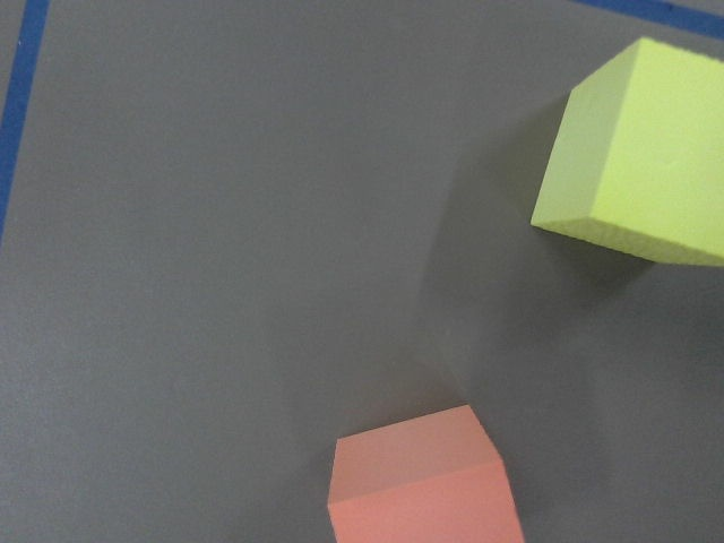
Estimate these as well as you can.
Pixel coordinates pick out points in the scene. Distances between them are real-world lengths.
Can you estimate how far the spot at pixel (621,334) is from the spot at pixel (333,250)?
Answer:
Looks like 0.136 m.
Range to the spot at pixel (346,171)?
Answer:
It's about 0.233 m away.
Need depth of the spot at pixel (233,462) from the camera.
Answer:
That's 0.243 m.
distance camera the spot at pixel (333,250)
Answer:
The depth is 0.236 m.
0.5 m: is the spot at pixel (105,252) farther than that from the camera?
Answer:
no
